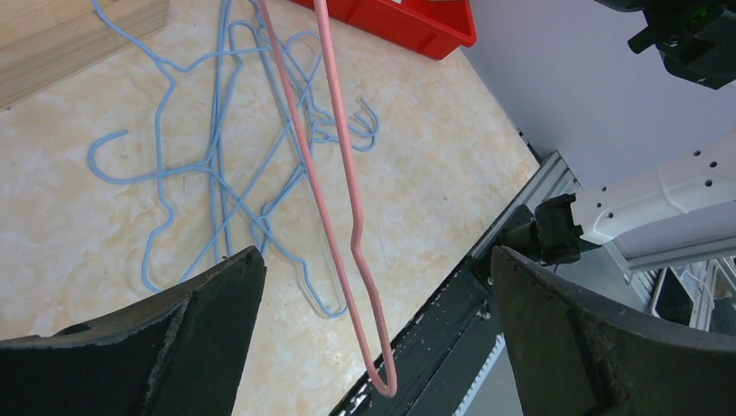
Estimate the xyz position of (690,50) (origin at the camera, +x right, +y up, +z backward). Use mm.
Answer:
(169, 82, -197)

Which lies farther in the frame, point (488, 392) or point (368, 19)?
point (368, 19)

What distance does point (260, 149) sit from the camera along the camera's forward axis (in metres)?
0.472

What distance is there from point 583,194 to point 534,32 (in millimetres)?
398

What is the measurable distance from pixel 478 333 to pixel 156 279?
0.410m

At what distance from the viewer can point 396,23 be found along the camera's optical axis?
24.11 inches

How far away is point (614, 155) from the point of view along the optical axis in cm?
75.8

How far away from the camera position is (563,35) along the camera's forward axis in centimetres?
71.0

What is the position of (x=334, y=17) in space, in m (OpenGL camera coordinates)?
(-0.052, 0.298, -0.606)

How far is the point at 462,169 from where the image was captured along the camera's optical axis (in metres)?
0.654

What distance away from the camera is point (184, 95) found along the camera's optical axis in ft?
1.458

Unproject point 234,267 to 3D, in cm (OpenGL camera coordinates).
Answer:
(-4.1, -1.8, -11.9)

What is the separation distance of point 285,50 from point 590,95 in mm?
573

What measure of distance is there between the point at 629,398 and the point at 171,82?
483mm

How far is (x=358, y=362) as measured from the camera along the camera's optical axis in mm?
448

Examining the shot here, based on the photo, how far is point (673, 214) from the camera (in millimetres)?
431

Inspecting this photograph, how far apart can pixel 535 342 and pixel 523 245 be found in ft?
1.683

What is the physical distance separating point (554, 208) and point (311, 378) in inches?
15.22

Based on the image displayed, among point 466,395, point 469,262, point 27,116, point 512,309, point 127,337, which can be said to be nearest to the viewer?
point 127,337

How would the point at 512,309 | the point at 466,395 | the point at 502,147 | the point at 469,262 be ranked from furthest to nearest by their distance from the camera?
the point at 502,147
the point at 469,262
the point at 466,395
the point at 512,309

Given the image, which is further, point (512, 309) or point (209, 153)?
point (209, 153)

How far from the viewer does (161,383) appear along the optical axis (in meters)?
0.080

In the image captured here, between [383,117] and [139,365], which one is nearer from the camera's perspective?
[139,365]
